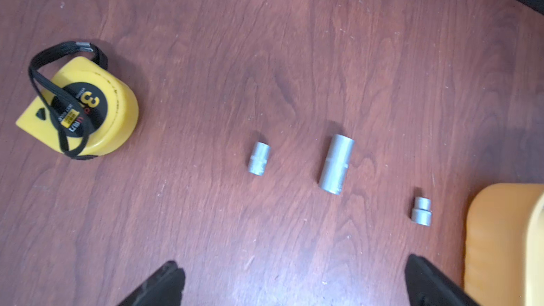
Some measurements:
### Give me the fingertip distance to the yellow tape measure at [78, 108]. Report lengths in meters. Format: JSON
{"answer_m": 0.162}

